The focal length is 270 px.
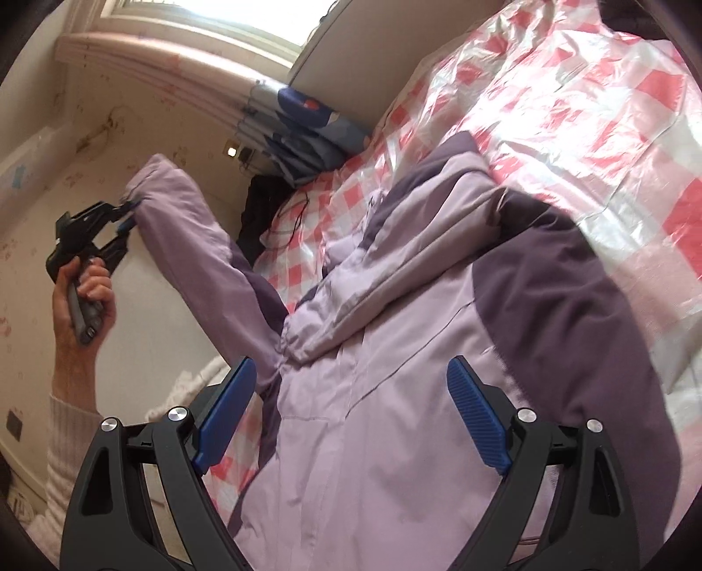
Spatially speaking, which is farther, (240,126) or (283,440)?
(240,126)

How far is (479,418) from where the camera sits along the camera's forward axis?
0.080 m

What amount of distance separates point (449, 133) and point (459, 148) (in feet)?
0.674

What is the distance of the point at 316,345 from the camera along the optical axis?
40.9 cm

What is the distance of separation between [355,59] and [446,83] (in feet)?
1.479

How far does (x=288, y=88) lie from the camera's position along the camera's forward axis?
2.455ft

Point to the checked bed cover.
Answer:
(592, 132)

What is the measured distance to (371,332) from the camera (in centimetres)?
31.4

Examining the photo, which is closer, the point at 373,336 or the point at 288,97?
the point at 373,336

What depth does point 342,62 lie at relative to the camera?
27.37 inches

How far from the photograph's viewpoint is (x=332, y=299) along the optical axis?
0.430m

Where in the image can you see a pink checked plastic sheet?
[571, 101]

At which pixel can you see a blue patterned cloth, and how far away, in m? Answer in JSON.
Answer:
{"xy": [307, 132], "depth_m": 0.827}

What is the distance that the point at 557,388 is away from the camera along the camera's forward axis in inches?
3.79

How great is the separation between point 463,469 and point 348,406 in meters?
0.163

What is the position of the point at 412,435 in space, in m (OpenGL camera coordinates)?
(0.045, -0.105, -0.168)

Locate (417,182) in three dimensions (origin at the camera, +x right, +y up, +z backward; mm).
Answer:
(88, 134, -327)

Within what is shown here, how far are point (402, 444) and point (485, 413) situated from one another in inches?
4.61

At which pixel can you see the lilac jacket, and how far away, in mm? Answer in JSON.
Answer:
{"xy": [395, 395], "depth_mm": 207}

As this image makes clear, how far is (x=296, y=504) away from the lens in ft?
0.753

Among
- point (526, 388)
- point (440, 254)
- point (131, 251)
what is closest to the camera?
point (526, 388)
